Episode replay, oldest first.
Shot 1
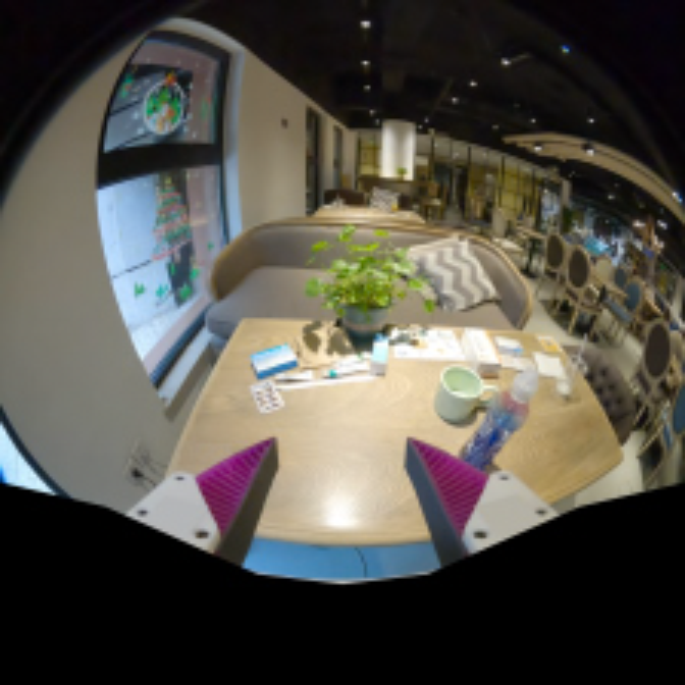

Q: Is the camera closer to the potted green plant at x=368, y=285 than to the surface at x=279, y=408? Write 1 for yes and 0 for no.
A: 0
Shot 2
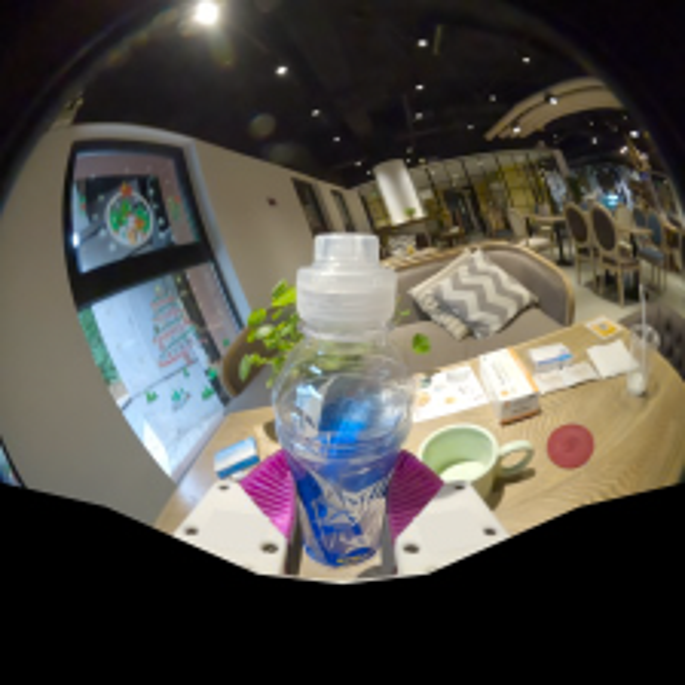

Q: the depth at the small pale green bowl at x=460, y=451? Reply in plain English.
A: About 328 mm.
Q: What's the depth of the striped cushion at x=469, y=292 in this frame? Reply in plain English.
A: Approximately 1162 mm.
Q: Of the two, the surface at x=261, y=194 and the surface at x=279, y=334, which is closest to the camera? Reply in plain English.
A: The surface at x=279, y=334 is nearer.
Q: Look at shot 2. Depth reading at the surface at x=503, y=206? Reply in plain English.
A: Roughly 4969 mm.
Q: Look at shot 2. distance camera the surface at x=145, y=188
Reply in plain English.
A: 1093 mm or so.
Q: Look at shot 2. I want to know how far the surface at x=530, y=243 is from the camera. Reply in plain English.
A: Around 2964 mm.
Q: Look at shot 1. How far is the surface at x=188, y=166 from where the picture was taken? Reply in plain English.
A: It's about 1081 mm away.
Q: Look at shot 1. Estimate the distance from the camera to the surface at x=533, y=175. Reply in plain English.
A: Around 4465 mm.
